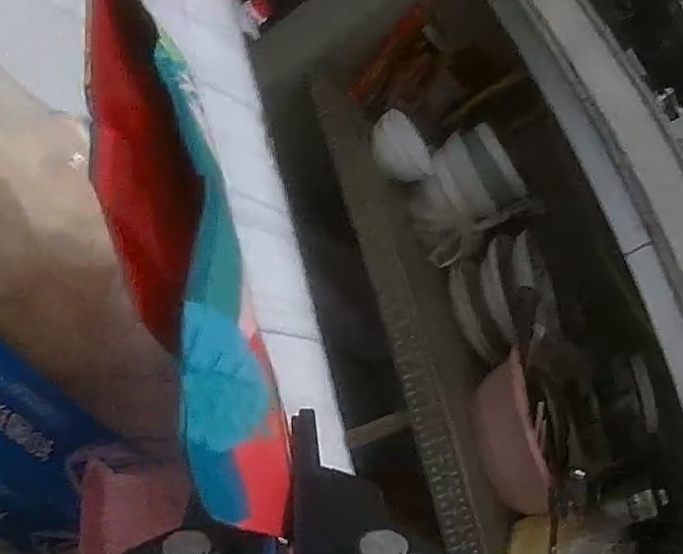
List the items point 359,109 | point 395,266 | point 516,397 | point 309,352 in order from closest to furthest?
point 309,352 < point 516,397 < point 395,266 < point 359,109

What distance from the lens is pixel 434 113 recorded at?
1161 mm

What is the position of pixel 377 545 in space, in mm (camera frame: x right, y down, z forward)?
(6, 38, 79)

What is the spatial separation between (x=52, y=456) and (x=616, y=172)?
0.687 m

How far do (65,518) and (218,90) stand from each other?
35.0cm

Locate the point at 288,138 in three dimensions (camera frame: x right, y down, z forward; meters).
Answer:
(-0.106, -0.282, 1.205)

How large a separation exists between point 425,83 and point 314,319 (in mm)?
822

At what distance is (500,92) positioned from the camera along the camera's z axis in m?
1.182

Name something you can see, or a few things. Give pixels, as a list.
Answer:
- flat red-and-teal printed snack packet (184, 205)

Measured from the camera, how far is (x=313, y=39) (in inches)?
40.16

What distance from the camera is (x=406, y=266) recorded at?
2.922ft

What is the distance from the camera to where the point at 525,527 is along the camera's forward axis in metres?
0.774

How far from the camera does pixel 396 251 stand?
0.895m

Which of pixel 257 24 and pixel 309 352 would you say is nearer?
pixel 309 352

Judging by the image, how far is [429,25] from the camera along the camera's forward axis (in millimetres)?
984

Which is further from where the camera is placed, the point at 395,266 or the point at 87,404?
the point at 395,266

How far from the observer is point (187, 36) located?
434 millimetres

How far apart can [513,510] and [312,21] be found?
0.886 meters
